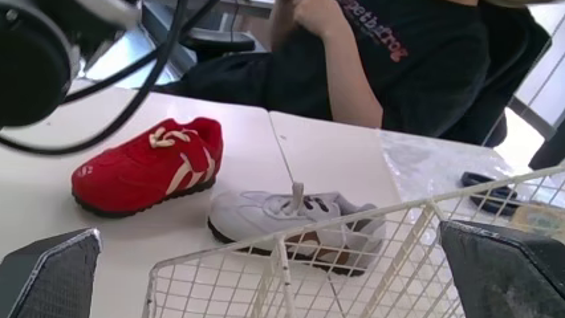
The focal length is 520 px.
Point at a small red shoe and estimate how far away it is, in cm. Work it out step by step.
Location: (173, 160)
Opposite edges: (74, 192), (222, 142)
Size in the image = √((222 − 74)² + (192 − 142)²) = 156 px
Real size ≈ 15.3 cm
Distance from the camera = focal length × real size ÷ size in the image = 520 × 15.3 ÷ 156 = 51.0 cm
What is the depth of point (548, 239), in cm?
7.8
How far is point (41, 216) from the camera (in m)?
0.459
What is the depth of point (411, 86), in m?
0.921
